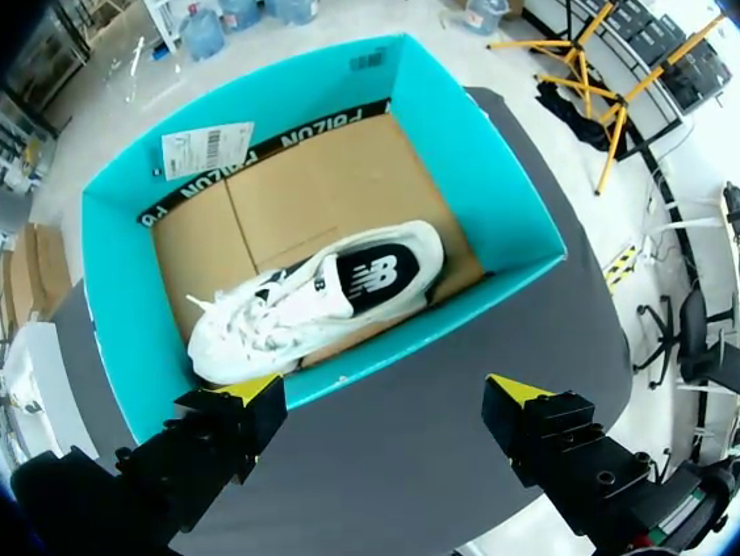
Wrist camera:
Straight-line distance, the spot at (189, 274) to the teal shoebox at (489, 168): thirty-seven centimetres.
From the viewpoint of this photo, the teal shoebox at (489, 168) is twenty-three centimetres away.
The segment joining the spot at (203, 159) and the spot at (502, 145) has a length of thirty-two centimetres.
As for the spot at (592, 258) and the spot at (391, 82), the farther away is the spot at (592, 258).
